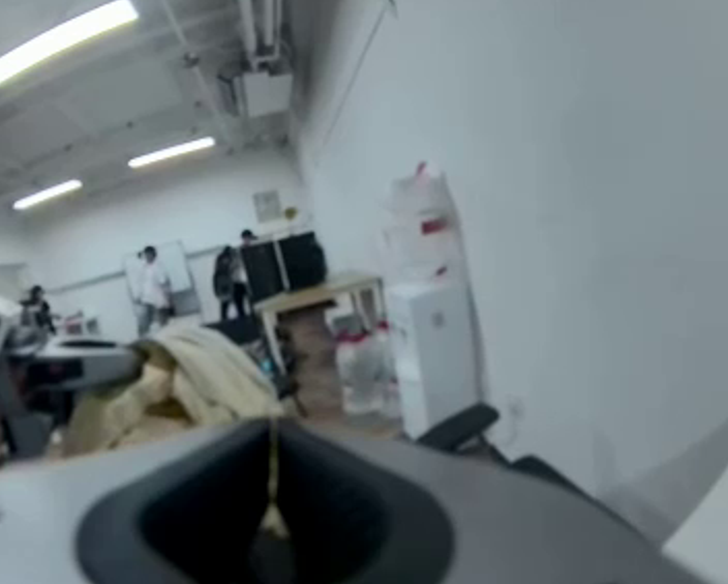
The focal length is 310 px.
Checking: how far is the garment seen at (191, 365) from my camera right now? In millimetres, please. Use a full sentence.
The camera sees the garment seen at (191, 365) at a depth of 237mm.

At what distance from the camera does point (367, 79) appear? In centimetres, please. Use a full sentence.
In camera coordinates, point (367, 79) has a depth of 165.3cm.

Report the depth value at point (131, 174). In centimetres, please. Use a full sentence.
Point (131, 174) sits 417.5cm from the camera.

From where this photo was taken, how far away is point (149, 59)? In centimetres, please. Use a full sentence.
The estimated depth of point (149, 59) from the camera is 204.9cm.

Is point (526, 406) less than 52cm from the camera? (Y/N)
N

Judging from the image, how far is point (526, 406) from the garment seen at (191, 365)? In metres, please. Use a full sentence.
Point (526, 406) and the garment seen at (191, 365) are 1.269m apart.

